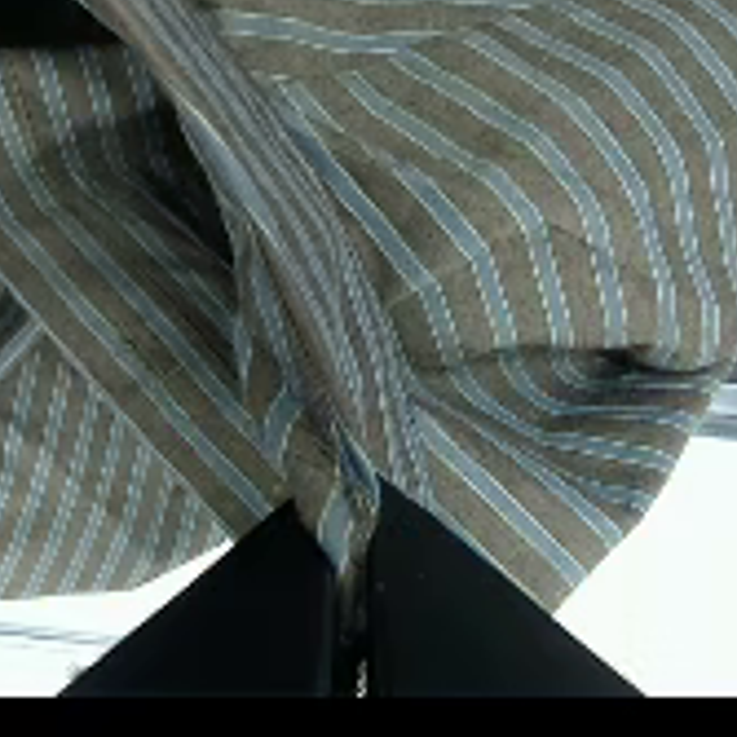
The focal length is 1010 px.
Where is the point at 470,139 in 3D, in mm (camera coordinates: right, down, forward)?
(27, -62, 274)

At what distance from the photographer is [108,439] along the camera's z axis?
0.350 meters

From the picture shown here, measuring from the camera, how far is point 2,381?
334 mm

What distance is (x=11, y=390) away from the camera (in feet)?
1.102

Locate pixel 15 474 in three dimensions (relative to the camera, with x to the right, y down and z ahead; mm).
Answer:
(-122, 37, 347)

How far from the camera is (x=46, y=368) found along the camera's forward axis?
0.337 meters

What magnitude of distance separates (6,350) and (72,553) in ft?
0.275

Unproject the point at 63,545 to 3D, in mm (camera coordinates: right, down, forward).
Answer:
(-111, 64, 364)

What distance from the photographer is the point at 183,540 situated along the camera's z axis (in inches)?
14.44

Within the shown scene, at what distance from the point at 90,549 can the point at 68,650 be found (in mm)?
91

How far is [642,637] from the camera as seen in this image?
0.429 meters

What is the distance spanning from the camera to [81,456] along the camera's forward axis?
1.151 feet

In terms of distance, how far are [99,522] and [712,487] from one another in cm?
23.5

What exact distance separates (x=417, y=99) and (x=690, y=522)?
0.721 ft

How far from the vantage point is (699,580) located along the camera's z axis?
41.7 cm

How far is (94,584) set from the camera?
0.375 meters
